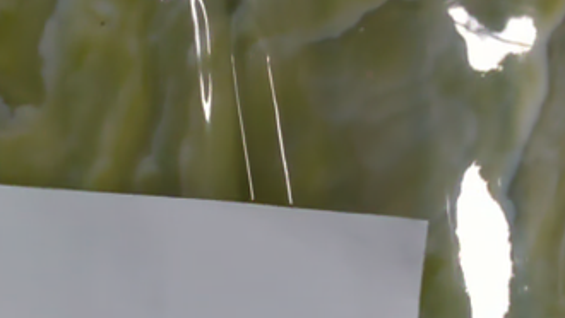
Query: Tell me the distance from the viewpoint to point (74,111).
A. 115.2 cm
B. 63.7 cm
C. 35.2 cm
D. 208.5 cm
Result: C. 35.2 cm
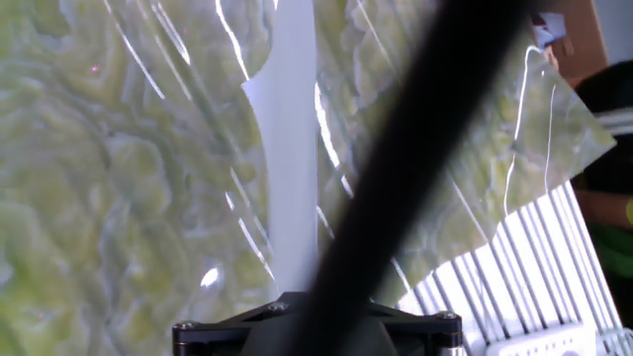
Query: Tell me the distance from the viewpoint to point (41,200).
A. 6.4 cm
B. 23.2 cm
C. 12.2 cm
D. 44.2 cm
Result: D. 44.2 cm
